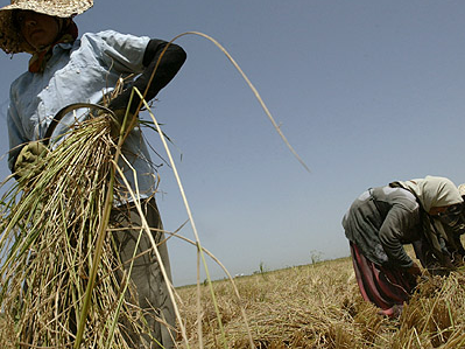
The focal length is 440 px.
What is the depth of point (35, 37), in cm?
187.2
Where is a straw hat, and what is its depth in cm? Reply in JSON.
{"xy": [34, 1], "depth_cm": 183.7}
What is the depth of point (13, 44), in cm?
197.8
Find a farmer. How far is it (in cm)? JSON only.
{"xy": [94, 85], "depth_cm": 177.4}
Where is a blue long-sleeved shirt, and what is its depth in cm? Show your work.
Pixel: (80, 85)
Endpoints: (13, 82), (139, 128)
Apparent size = sqrt((139 - 13)^2 + (128 - 82)^2) = 134 px
True size ≈ 53.7 cm
Distance from the camera = focal length * true size / apparent size = 440 * 53.7 / 134 = 176.3 cm
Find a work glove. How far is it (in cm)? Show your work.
Pixel: (29, 163)
Endpoints: (20, 186), (40, 141)
Apparent size = sqrt((40 - 20)^2 + (186 - 141)^2) = 49 px
True size ≈ 16.6 cm
Distance from the camera = focal length * true size / apparent size = 440 * 16.6 / 49 = 149.1 cm
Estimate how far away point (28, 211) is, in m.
1.393
